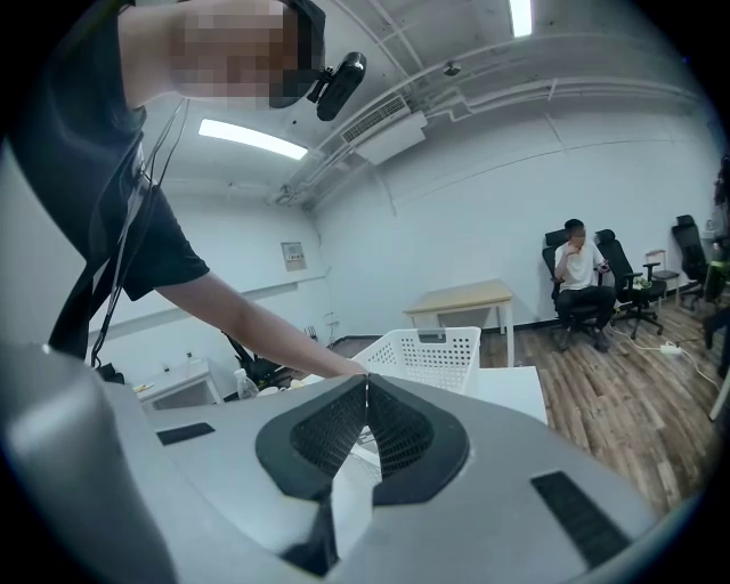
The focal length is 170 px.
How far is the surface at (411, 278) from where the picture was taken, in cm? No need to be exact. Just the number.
265
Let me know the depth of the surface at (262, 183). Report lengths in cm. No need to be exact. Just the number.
228
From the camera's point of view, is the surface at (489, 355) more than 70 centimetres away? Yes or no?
yes
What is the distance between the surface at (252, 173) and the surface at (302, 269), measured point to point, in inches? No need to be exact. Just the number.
75
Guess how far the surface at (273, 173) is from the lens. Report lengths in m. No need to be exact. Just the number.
2.37
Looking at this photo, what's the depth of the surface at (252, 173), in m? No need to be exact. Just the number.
2.13
